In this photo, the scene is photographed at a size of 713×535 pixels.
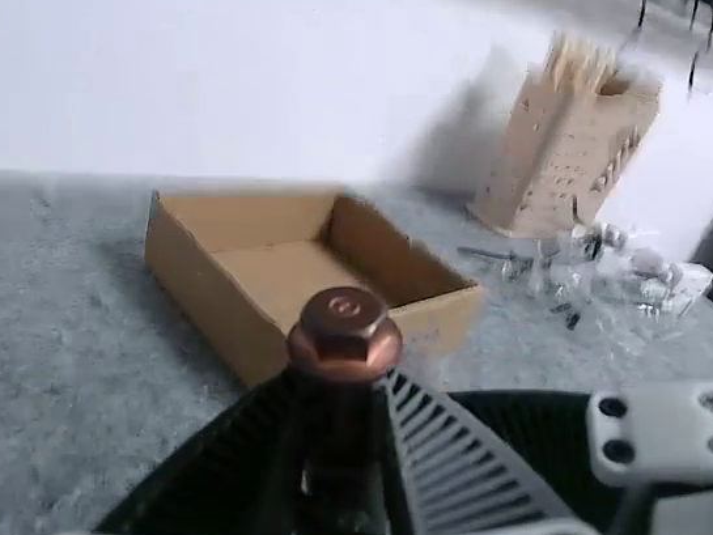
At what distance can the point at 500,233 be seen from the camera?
717mm

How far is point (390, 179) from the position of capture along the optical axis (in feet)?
2.453

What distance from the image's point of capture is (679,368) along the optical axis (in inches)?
20.32

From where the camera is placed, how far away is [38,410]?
11.10 inches

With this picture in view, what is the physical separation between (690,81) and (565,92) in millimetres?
382

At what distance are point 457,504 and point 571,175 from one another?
0.714 m

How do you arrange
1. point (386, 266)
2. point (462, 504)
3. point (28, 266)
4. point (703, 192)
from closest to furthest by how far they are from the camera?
point (462, 504)
point (28, 266)
point (386, 266)
point (703, 192)

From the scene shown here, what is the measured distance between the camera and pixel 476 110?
0.769 m

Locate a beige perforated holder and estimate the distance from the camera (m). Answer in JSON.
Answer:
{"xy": [574, 138], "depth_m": 0.703}

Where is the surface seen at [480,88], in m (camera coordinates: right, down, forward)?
(0.157, -0.226, 0.753)

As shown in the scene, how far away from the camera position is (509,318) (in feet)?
1.685

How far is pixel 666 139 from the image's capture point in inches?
37.31

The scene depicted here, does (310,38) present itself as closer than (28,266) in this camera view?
No

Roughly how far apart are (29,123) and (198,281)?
0.257 meters

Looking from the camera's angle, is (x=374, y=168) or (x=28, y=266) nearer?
(x=28, y=266)

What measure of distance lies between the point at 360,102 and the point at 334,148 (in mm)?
58

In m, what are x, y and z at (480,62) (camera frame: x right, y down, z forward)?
(0.153, -0.252, 0.733)

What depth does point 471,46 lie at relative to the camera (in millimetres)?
715
